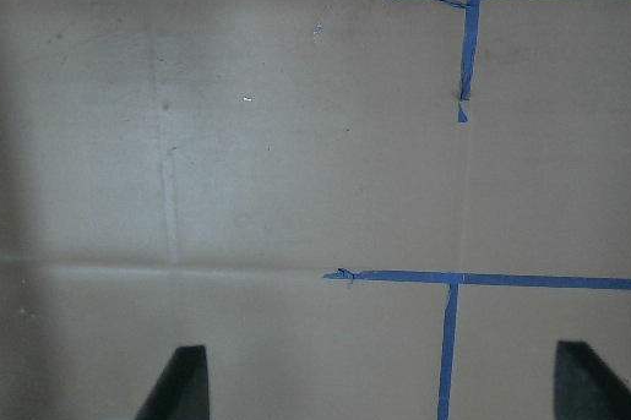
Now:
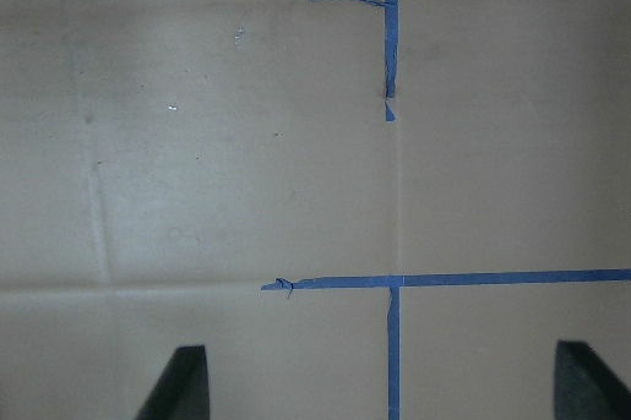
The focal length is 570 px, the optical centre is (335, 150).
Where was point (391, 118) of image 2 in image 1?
[463, 119]
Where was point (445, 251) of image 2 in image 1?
[507, 253]
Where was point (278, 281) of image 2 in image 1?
[340, 270]
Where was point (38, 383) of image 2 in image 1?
[105, 352]
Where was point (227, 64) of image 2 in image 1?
[303, 58]
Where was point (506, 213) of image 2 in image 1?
[572, 220]
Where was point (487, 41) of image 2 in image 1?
[567, 47]
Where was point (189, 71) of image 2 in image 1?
[265, 64]
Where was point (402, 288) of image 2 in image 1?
[461, 285]
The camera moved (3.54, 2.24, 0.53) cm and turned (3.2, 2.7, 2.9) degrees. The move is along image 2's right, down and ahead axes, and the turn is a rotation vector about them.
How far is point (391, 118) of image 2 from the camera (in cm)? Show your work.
Match in image 1: (463, 119)
Lens distortion: small
Without the rotation = (463, 119) rotated by (-3.2, -2.7, -2.9) degrees = (434, 145)
Shift in x = 434 − 391 = 43 px
Pixels from centre = 434 − 335 = 99 px
Depth = (focal length × move right − pixels from centre × move ahead) / shift = (570 × 3.54 − 99 × 0.53) / 43 = (2017.8 − 52.47) / 43 = 1965.33 / 43 = 45.7 cm
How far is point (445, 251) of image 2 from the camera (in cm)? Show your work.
Match in image 1: (507, 253)
Lens distortion: small
Without the rotation = (507, 253) rotated by (-3.2, -2.7, -2.9) degrees = (486, 276)
Shift in x = 486 − 445 = 41 px
Pixels from centre = 486 − 335 = 151 px
Depth = (focal length × move right − pixels from centre × move ahead) / shift = (570 × 3.54 − 151 × 0.53) / 41 = (2017.8 − 80.03) / 41 = 1937.77 / 41 = 47.3 cm
